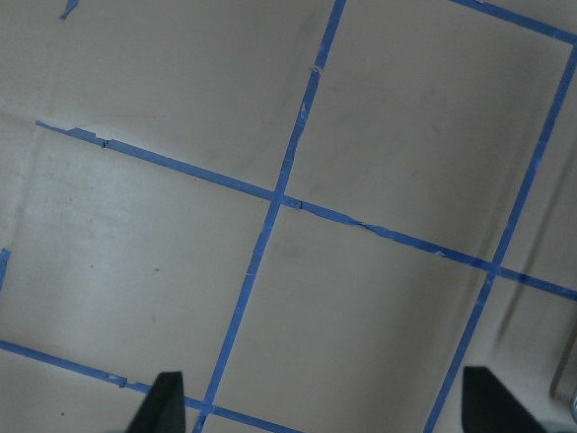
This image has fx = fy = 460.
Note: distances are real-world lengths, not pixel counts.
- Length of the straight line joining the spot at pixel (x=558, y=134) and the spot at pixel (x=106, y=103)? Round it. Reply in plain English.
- Estimated: 45 cm.
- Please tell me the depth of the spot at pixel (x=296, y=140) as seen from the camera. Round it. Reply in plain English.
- Depth: 46 cm.
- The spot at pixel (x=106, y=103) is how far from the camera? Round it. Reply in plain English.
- Maybe 45 cm.
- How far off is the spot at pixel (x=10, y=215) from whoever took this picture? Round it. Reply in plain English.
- Its depth is about 47 cm.
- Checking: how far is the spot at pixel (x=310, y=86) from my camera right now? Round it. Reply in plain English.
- 45 cm.
